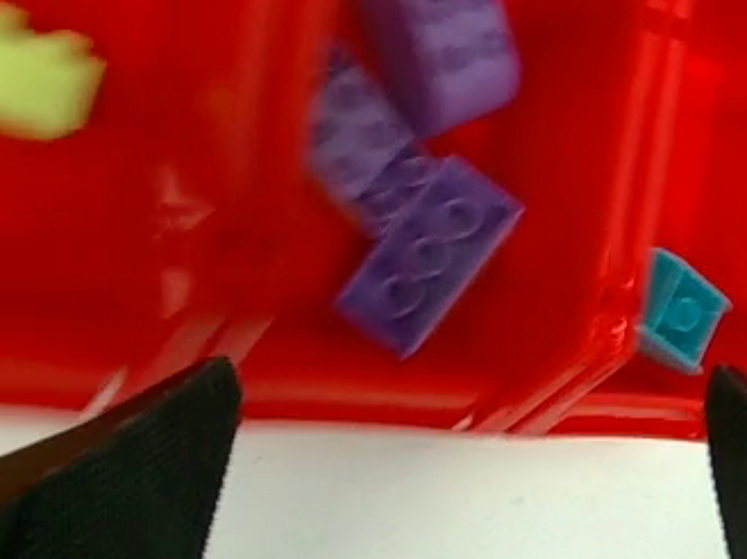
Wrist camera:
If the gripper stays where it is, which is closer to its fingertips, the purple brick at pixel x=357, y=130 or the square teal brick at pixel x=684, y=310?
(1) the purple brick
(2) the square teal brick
(1) the purple brick
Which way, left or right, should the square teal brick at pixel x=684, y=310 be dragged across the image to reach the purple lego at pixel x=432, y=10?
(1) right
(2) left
(2) left
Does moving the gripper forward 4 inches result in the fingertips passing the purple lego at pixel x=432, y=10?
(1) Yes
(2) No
(2) No
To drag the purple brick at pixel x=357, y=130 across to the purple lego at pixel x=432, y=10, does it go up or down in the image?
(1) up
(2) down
(1) up
